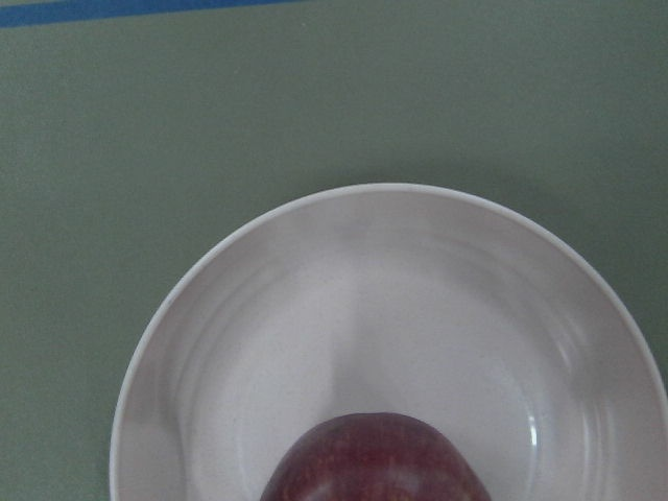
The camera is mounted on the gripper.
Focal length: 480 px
What's the 3D distance the surface at [267, 72] to the plate at [418, 282] in centimeters? Answer: 11.1
At what distance from the camera does the plate at [418, 282] appear in centimeters? Answer: 19.8
Which of these is closer to the viewer: the surface at [72, 236] or the surface at [359, 442]? Answer: surface at [359, 442]
Find the real distance, not the image one, between the surface at [522, 113] and the surface at [263, 121]. Measure in centimeters. Answer: 11.1
Looking at this photo, what's the depth of the surface at [267, 72] in centimeters? Answer: 21.1
What distance separates the surface at [72, 236] from the surface at [359, 442] in centimeters? Answer: 15.0
